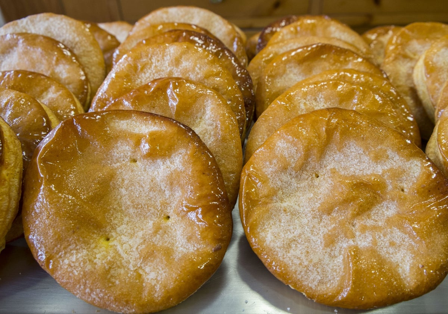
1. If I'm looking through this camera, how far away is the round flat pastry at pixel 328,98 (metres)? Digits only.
0.338
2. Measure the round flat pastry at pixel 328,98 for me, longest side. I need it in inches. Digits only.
4.3
